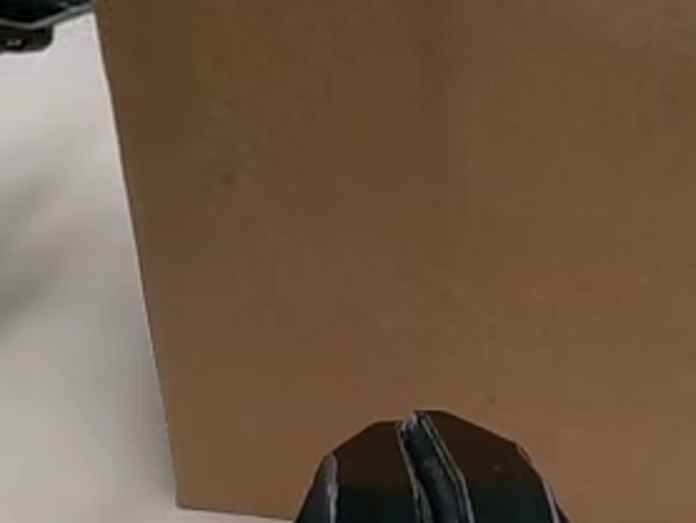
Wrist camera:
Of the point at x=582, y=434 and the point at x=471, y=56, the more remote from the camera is the point at x=582, y=434.
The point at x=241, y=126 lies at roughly 0.180 m from the camera.
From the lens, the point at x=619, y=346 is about 0.195 m away.
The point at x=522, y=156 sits 0.176 m from the camera.
